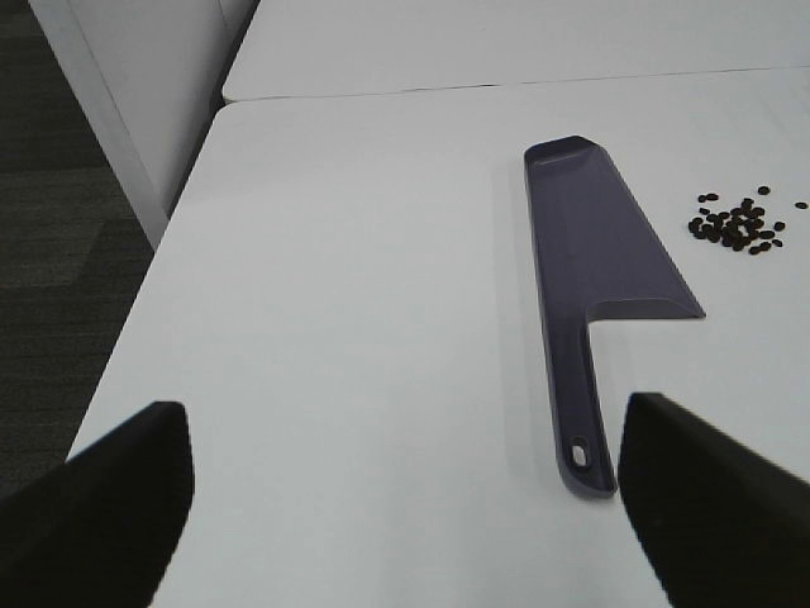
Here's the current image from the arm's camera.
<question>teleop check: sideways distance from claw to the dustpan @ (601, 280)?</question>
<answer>Should be 6.1 inches to the right.</answer>
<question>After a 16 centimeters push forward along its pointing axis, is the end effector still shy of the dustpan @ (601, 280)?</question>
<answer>yes</answer>
